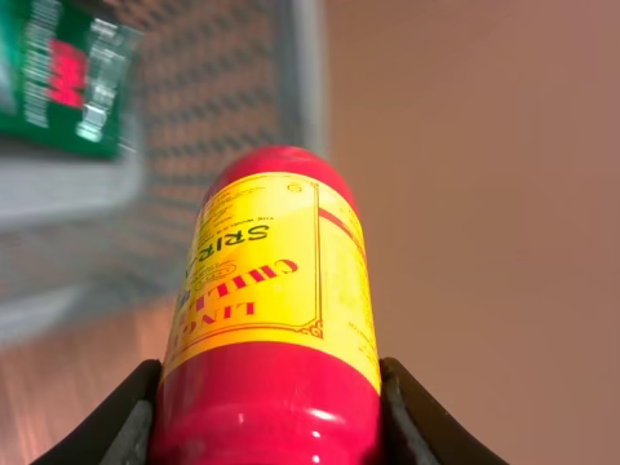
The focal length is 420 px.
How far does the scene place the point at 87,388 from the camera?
47.3cm

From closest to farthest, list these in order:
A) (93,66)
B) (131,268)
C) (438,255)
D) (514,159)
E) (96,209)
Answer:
1. (93,66)
2. (96,209)
3. (131,268)
4. (514,159)
5. (438,255)

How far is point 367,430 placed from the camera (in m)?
0.068

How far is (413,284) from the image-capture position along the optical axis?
0.680m

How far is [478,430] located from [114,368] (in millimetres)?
537

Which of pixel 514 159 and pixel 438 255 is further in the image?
pixel 438 255

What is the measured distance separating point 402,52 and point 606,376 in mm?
487

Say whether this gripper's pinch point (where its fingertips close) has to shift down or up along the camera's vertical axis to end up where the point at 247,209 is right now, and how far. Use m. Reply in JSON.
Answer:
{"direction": "up", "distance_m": 0.040}

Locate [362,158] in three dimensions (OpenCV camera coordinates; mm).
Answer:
(84, -122, 702)

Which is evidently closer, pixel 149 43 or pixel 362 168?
pixel 149 43

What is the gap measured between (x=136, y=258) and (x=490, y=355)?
0.501 metres

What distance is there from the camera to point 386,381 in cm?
8.2

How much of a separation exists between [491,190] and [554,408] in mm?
295

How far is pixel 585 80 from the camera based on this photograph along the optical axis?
0.477 metres

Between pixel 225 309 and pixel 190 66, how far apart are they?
37.5 centimetres

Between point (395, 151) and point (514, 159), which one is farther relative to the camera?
point (395, 151)

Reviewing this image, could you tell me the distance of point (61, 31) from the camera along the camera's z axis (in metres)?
0.365

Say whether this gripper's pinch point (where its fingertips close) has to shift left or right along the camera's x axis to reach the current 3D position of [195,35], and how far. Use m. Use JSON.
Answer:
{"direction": "left", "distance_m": 0.098}

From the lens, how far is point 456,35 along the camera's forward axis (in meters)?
0.557

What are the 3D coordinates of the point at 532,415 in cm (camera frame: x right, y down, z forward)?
(29.9, 24.7, 59.2)

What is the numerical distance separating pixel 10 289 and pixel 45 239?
0.192 ft

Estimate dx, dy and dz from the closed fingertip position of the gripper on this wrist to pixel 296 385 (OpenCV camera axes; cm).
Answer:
(0.8, -0.8, -2.4)

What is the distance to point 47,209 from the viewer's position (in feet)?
1.320

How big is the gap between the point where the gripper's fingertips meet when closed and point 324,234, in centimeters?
3.7

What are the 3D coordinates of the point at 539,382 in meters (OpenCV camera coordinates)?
(0.300, 0.198, 0.577)

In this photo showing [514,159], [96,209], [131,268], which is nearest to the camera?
[96,209]

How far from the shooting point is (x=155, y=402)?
75 millimetres
